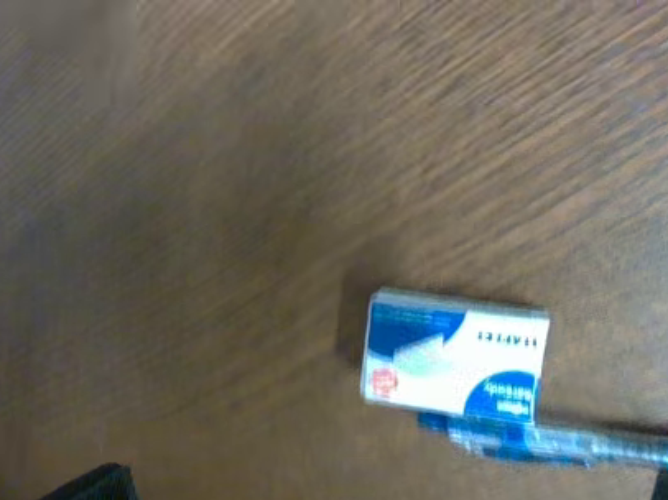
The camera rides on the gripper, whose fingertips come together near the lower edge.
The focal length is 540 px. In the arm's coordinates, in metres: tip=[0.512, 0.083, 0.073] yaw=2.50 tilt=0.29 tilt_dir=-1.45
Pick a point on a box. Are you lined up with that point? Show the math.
Box: at (453, 352)
Spot straight below the gripper: (439, 367)
Offset right in the image ≈ 0.004 m
Offset up in the image ≈ 0.005 m
Image right, in the arm's axes = (cos(yaw), sin(yaw)) = (cos(2.50), sin(2.50)) = (-0.801, 0.598)
Image up, in the arm's axes = (-sin(yaw), cos(yaw)) = (-0.598, -0.801)
Move = offset right × image right + offset up × image up = 0.004 × (-0.801, 0.598) + 0.005 × (-0.598, -0.801) = (-0.006, -0.002) m
New position = tip + move = (0.512, 0.083) + (-0.006, -0.002) = (0.506, 0.081) m
Length of the move = √((-0.006)² + (-0.002)²) = 0.006 m
Lined up (within 0.02 m)? 0.006 < 0.02, so yes
